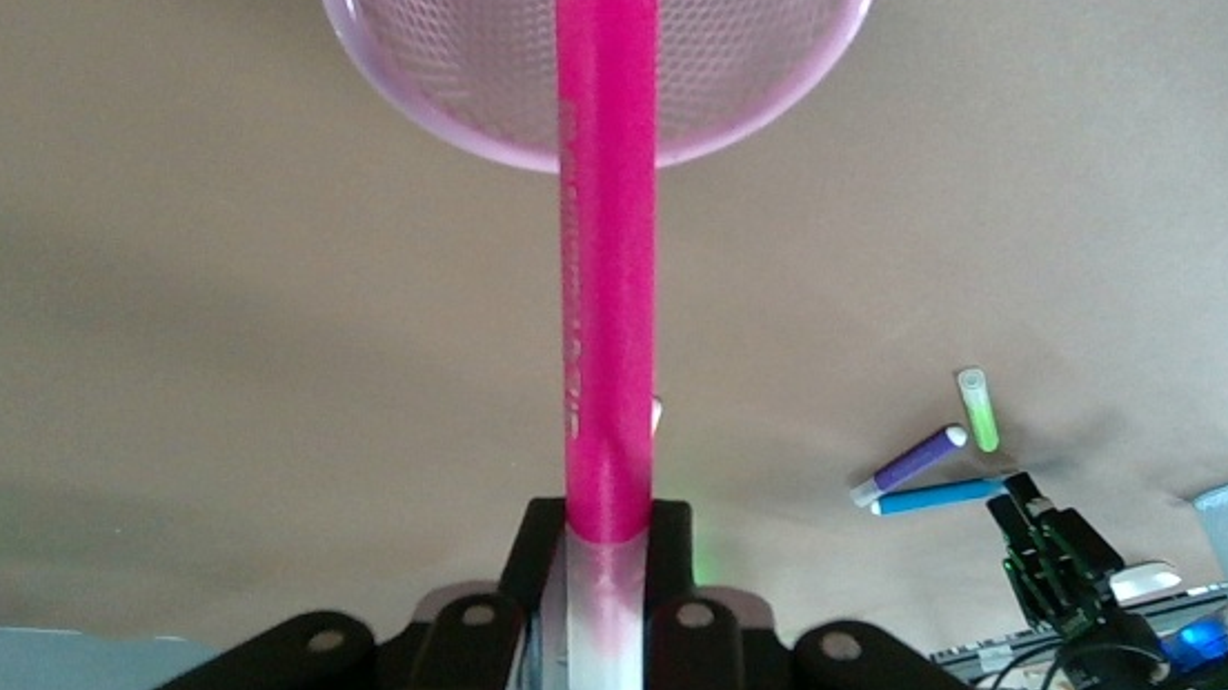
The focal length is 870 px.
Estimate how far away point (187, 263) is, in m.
0.334
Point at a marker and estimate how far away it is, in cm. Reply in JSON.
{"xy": [608, 274], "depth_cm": 13.2}
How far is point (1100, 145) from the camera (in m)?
0.355
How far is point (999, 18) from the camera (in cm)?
28.7
